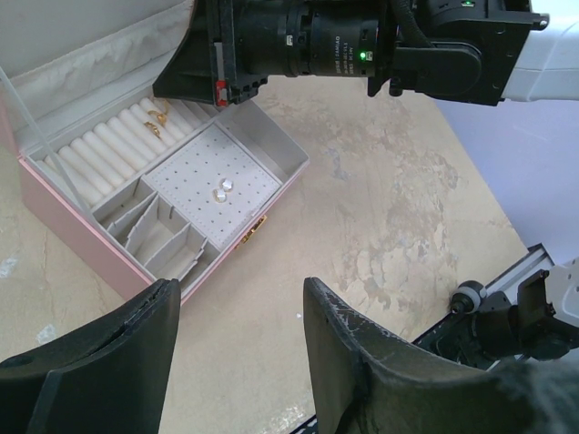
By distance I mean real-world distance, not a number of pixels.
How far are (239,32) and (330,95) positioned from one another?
0.379m

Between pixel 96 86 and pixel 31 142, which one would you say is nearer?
pixel 31 142

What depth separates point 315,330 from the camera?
0.384 ft

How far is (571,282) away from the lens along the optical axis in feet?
1.427

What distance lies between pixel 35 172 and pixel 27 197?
0.054m

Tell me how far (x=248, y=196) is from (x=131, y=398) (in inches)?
11.97

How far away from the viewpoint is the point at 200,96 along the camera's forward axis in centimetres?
34.4

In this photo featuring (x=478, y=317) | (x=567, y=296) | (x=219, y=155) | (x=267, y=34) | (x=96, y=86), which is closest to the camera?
(x=267, y=34)

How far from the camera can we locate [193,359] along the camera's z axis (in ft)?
1.205

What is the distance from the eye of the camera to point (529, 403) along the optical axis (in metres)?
0.033

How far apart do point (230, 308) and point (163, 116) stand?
20.7 centimetres

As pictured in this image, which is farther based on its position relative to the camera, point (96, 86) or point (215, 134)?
point (215, 134)

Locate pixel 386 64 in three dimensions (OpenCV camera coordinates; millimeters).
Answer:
(67, -107, 281)

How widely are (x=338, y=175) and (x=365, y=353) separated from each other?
510 mm

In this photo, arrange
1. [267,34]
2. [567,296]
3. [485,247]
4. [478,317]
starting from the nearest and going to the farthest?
[267,34], [567,296], [478,317], [485,247]

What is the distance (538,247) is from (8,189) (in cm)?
84.5

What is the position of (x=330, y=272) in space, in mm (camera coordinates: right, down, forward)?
(50, 70, 497)

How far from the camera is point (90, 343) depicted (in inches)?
3.14

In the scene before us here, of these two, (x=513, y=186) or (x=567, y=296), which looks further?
(x=513, y=186)

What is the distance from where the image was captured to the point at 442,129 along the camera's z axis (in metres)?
0.784

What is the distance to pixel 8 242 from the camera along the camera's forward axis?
0.325 metres

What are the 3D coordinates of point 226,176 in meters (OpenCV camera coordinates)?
(-0.063, -0.039, 0.382)

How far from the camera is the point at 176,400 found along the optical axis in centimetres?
34.5
